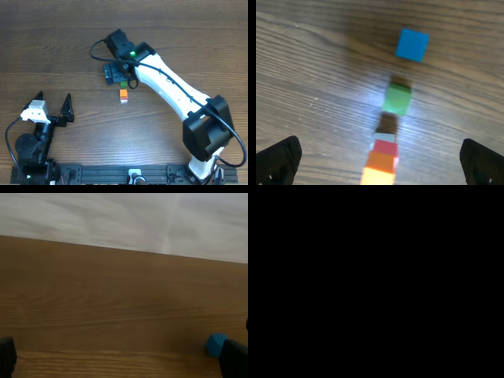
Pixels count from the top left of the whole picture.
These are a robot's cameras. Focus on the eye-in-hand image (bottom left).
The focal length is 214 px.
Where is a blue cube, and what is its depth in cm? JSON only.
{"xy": [215, 345], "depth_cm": 34.0}
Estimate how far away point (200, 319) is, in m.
0.422
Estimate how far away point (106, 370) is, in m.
0.287
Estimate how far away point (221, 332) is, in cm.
39.9
